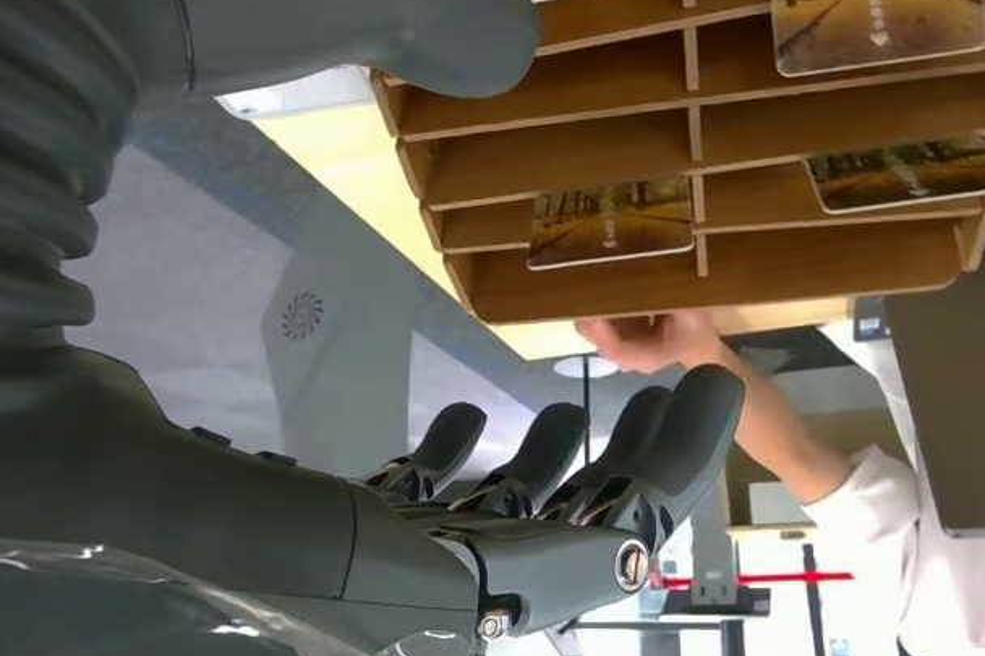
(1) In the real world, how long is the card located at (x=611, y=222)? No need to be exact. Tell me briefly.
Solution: End to end, the card located at (x=611, y=222) spans about 5 cm.
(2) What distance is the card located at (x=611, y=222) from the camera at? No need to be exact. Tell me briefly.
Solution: The card located at (x=611, y=222) is at a depth of 22 cm.
